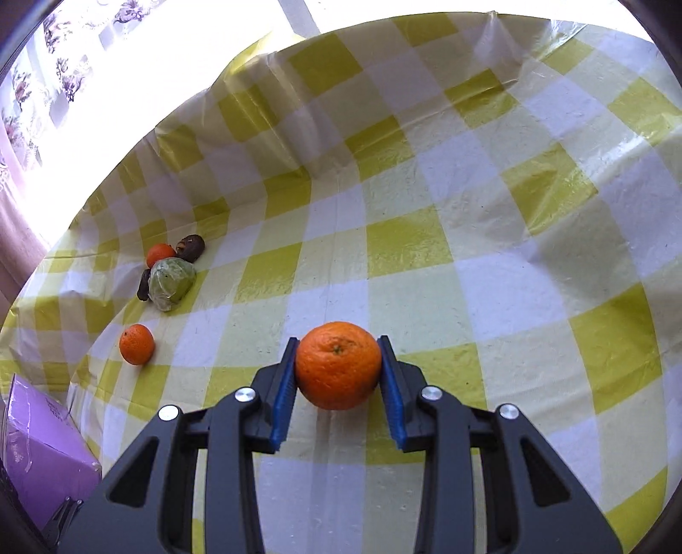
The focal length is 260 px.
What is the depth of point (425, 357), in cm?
12.3
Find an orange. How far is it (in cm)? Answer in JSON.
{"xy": [337, 356], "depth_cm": 9.7}
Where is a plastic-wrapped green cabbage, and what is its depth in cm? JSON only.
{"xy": [174, 275], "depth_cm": 23.4}
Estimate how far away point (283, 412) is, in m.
0.08
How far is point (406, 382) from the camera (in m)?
0.09
